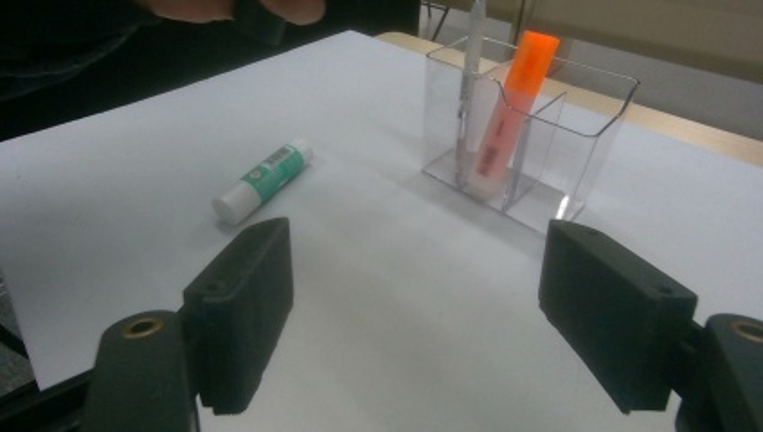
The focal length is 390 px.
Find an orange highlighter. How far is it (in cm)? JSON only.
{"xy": [537, 49], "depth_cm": 26.2}
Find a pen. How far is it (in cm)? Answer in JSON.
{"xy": [470, 87], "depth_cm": 26.2}
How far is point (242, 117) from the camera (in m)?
0.42
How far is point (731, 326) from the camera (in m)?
0.06
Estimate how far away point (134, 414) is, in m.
0.05
